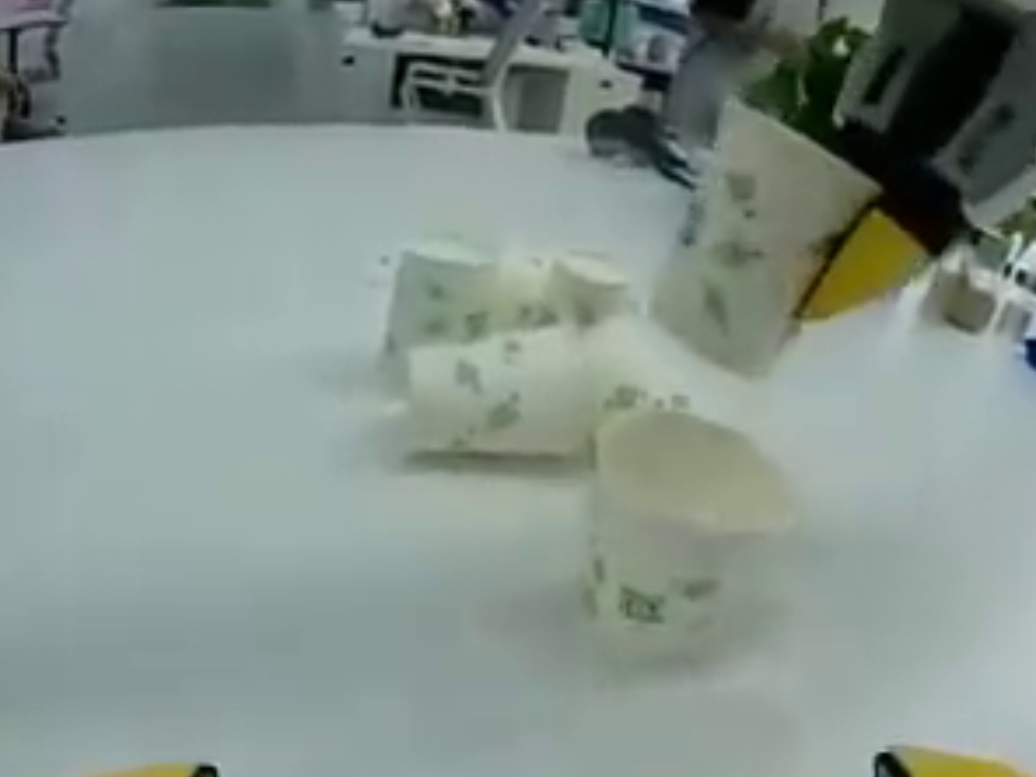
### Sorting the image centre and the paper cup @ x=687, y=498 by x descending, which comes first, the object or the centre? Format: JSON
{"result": "the object"}

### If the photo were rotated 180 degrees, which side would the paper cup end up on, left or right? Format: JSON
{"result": "left"}

